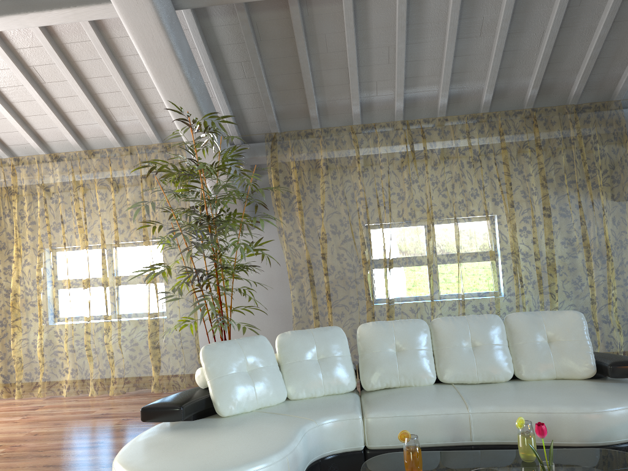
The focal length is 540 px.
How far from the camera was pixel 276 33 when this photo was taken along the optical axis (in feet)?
15.2

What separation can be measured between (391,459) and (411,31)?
11.6ft

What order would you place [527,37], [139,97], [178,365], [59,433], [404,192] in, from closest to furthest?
1. [59,433]
2. [527,37]
3. [139,97]
4. [404,192]
5. [178,365]

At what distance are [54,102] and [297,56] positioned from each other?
2.44m

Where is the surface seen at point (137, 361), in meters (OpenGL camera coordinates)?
(-4.24, -3.02, -13.03)

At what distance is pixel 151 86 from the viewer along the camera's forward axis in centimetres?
516

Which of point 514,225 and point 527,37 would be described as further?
point 514,225

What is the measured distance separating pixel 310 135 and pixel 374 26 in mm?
7460

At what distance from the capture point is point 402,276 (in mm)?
10737

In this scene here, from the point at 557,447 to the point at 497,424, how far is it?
0.32 meters

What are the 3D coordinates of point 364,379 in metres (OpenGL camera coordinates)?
(0.32, -0.91, -3.43)

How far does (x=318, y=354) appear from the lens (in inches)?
137

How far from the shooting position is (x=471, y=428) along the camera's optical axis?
295cm

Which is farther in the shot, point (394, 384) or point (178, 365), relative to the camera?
point (178, 365)

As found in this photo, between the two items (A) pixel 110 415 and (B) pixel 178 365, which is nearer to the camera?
(A) pixel 110 415

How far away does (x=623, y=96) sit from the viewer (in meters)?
5.31

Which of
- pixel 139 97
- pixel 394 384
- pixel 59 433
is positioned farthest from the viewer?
pixel 139 97

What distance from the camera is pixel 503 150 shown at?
599 inches

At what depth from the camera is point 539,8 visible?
176 inches

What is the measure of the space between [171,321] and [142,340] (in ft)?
3.46

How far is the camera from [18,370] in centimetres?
2013

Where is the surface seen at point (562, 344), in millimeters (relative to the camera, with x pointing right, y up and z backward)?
(1541, -680, -3378)

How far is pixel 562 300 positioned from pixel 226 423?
8857 millimetres
